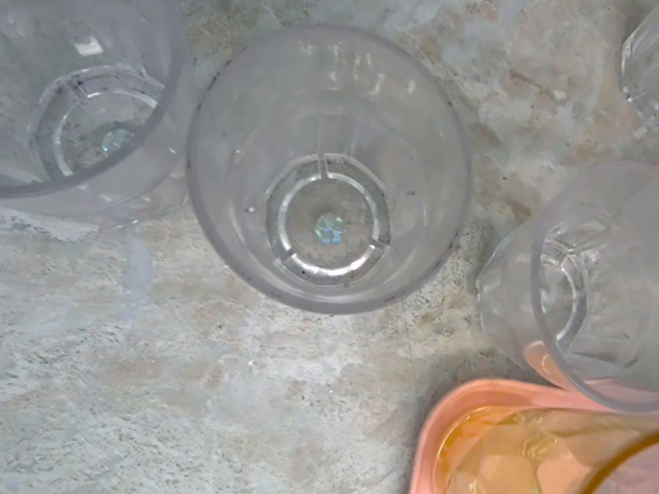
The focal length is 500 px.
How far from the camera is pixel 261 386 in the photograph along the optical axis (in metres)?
0.24

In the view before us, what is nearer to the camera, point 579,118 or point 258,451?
point 258,451

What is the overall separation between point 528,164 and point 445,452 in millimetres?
144

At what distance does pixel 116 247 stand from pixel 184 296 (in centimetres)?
3.2

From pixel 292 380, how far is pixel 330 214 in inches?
2.86

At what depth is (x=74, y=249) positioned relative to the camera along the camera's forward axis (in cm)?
24.4

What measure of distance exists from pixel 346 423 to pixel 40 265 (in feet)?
0.45

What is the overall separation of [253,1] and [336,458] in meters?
0.20

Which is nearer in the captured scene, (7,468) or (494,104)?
(7,468)

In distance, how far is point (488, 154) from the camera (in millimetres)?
256

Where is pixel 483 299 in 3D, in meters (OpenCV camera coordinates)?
(0.075, 0.024, 0.234)

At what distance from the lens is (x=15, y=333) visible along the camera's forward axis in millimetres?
238

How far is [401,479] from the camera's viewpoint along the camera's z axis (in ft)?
0.76

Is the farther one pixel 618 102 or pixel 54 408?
pixel 618 102

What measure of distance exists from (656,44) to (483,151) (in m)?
0.10

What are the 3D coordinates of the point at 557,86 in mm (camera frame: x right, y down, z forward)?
(126, -84, 262)

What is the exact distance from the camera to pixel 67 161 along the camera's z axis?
0.814 feet

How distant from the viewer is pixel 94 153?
250 mm

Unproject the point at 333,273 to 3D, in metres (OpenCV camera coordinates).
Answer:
(0.004, 0.012, 0.241)

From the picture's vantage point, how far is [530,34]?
26.5cm

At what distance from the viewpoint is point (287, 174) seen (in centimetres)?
24.6
